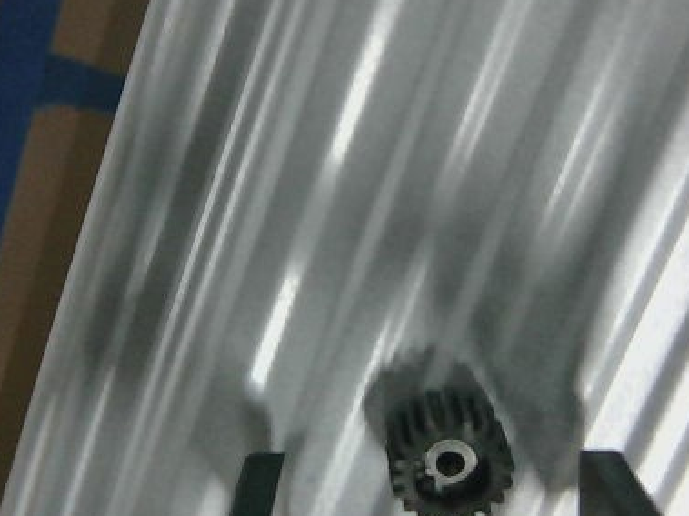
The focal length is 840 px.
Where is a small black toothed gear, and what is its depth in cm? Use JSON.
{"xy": [451, 466], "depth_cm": 15.0}
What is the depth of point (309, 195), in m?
0.15
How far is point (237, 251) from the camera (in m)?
0.15
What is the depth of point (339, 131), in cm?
14.4
